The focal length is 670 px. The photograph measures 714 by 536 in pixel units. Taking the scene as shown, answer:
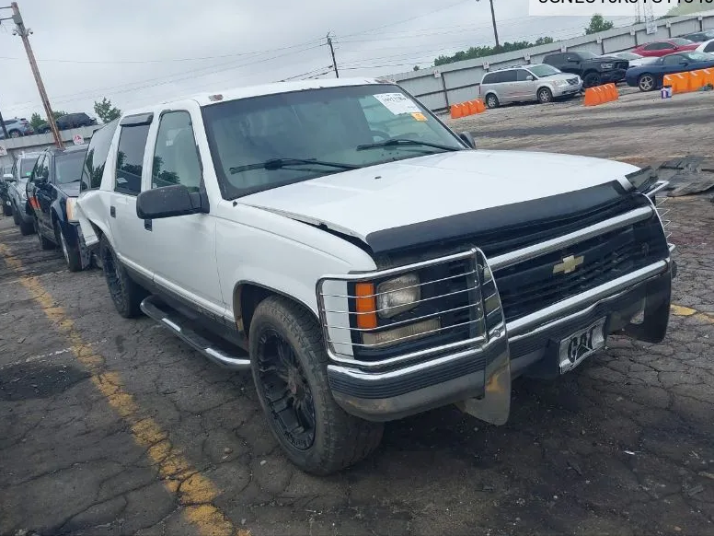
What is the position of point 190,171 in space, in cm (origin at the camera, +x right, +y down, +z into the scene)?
(-103, -59, 408)

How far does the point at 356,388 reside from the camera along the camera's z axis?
8.84ft

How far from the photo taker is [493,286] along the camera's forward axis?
8.96 feet

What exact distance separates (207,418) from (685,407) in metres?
2.79

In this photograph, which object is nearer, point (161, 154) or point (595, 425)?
point (595, 425)

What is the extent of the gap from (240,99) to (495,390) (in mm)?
2429

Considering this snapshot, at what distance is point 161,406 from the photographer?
4520 mm

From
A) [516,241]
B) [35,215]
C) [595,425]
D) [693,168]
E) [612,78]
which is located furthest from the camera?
[612,78]

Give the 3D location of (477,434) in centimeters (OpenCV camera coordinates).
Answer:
(65, 89, 359)

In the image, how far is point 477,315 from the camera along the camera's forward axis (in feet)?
8.96

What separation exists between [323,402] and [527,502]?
3.31ft

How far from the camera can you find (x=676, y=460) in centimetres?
313

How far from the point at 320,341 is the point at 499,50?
66.9 meters

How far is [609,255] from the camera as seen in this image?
3295 millimetres

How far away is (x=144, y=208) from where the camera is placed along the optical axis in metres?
3.61

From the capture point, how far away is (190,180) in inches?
160

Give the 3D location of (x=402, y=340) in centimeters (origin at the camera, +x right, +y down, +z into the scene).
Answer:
(19, 29, 272)

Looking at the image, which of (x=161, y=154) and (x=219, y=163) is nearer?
(x=219, y=163)

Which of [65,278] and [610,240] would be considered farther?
[65,278]

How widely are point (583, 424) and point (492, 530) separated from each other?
39.4 inches

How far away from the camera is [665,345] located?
14.2ft

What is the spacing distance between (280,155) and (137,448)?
76.3 inches

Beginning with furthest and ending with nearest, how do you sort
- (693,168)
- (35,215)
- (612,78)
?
1. (612,78)
2. (35,215)
3. (693,168)
